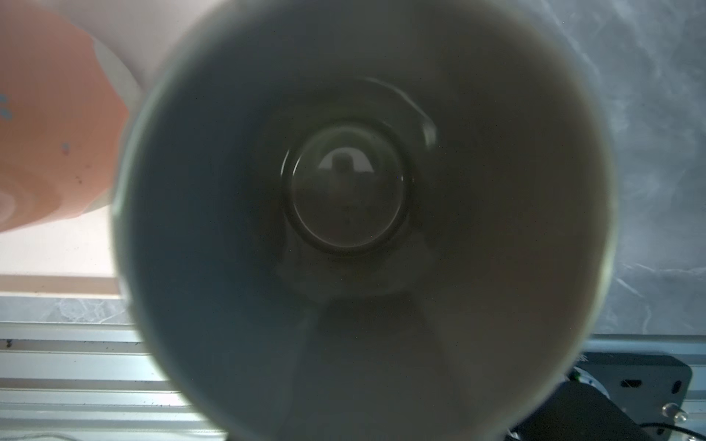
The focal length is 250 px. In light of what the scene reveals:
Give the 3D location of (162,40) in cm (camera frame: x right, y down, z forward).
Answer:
(-9.8, -8.7, 13.3)

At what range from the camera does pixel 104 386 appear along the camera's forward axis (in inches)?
7.06

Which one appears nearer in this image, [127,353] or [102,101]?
[102,101]

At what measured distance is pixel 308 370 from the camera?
6.4cm

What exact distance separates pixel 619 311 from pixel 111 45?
355 mm

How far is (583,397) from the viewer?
0.482ft

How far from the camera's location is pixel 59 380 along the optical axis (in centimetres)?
17.8

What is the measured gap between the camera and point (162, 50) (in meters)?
0.134

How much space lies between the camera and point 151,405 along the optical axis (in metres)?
0.183

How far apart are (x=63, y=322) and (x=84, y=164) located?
5.67 inches

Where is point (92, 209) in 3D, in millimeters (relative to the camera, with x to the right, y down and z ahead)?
(-125, -2, 123)

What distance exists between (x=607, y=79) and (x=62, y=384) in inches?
15.95

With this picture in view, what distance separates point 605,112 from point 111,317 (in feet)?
1.110

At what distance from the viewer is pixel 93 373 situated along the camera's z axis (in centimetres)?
17.7

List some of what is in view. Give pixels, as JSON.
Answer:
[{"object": "grey mug", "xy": [344, 191]}]

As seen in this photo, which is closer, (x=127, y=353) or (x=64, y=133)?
(x=64, y=133)

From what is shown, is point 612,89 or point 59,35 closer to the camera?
point 59,35

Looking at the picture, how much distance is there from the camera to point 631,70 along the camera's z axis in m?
0.144
